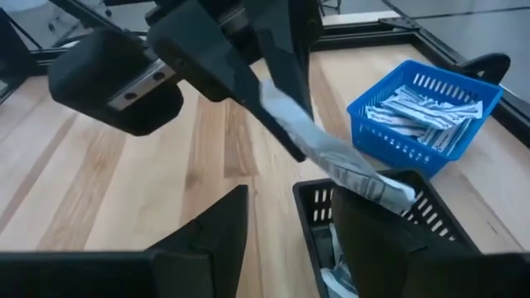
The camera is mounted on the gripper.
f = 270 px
Query: For alignment with the black basket at pixel <431, 217>, is a left correction of the hand required?
(A) No
(B) Yes
Result: A
